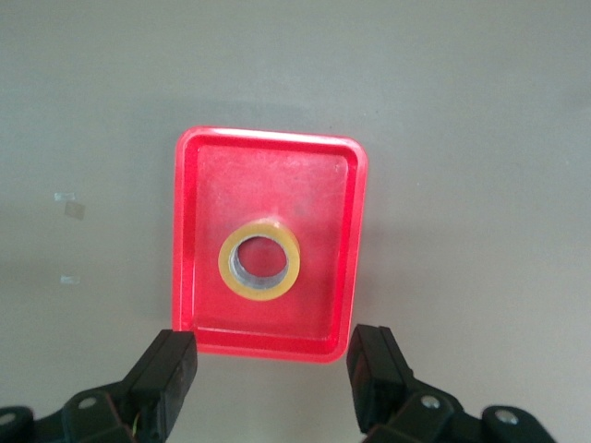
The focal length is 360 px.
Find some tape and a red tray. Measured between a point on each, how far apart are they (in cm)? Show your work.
Tape: at (253, 286), depth ≈ 50.7 cm
Red tray: at (238, 177), depth ≈ 52.0 cm
Difference across the image ≈ 15.8 cm
Depth difference = 52.0 - 50.7 = 1.3 cm
Total distance = √(difference across the image² + depth difference²) = √(15.8² + 1.3²) = 15.9 cm
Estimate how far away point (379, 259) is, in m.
0.535
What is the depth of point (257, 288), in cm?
50.3
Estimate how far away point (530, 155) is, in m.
0.502
